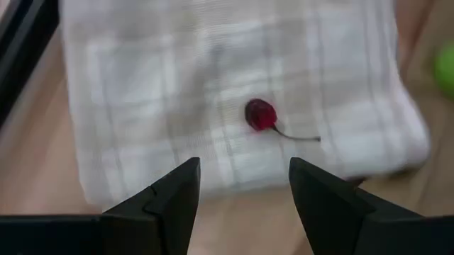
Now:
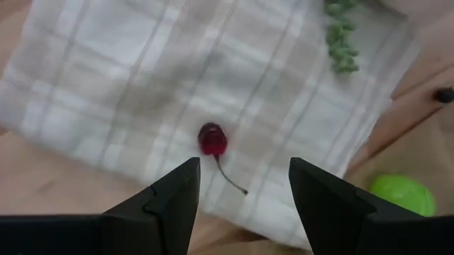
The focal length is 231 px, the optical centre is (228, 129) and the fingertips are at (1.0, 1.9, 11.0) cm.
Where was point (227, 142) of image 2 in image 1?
[274, 109]
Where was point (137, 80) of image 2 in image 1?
[171, 105]
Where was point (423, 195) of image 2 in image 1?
out of view
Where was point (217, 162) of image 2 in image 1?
[276, 130]
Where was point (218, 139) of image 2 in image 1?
[264, 110]
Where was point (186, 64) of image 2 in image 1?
[200, 70]
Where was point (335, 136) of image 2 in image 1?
[364, 47]
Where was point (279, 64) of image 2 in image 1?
[272, 18]
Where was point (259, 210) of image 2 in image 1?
[343, 151]
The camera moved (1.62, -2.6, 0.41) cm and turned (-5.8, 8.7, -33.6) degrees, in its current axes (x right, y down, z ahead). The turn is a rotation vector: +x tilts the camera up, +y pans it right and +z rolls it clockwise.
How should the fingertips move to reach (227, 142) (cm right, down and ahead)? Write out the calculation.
Match in image 1: (274, 109)
Lens distortion: small
With the camera's turn undone = (274, 109) rotated by (5.8, -8.7, 33.6) degrees = (250, 106)
Shift in y = 106 - 142 = -36 px
Pixels from centre = 106 - 129 = -23 px
Depth = (focal length * move down - pixels from centre * move ahead) / shift = (231 * (-2.6) - (-23) * 0.41) / (-36) = (-600.6 - (-9.43)) / (-36) = -591.17 / (-36) = 16.4 cm
Right of the camera = (x - centre x) * depth / focal length = (227 - 228) * 16.4 / 231 = -0.1 cm
Down from the camera = (y - centre y) * depth / focal length = (142 - 129) * 16.4 / 231 = 0.9 cm
Offset = (right, down, depth) - fingertips = (-0.1, 0.9, 16.4) - (1.0, 1.9, 11.0) = (-1.1, -1.0, 5.4) cm
Would closing now pinch that exact spot? no
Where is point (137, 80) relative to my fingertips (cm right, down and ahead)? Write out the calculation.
Match in image 1: (171, 105)
Lens distortion: small
With the camera's turn undone = (171, 105) rotated by (5.8, -8.7, 33.6) degrees = (164, 41)
Shift in y = 41 - 80 = -39 px
Pixels from centre = 41 - 129 = -88 px
Depth = (focal length * move down - pixels from centre * move ahead) / shift = (231 * (-2.6) - (-88) * 0.41) / (-39) = (-600.6 - (-36.08)) / (-39) = -564.52 / (-39) = 14.5 cm
Right of the camera = (x - centre x) * depth / focal length = (137 - 228) * 14.5 / 231 = -5.7 cm
Down from the camera = (y - centre y) * depth / focal length = (80 - 129) * 14.5 / 231 = -3.1 cm
Offset = (right, down, depth) - fingertips = (-5.7, -3.1, 14.5) - (1.0, 1.9, 11.0) = (-6.7, -5.0, 3.5) cm
Would closing now pinch that exact spot? no
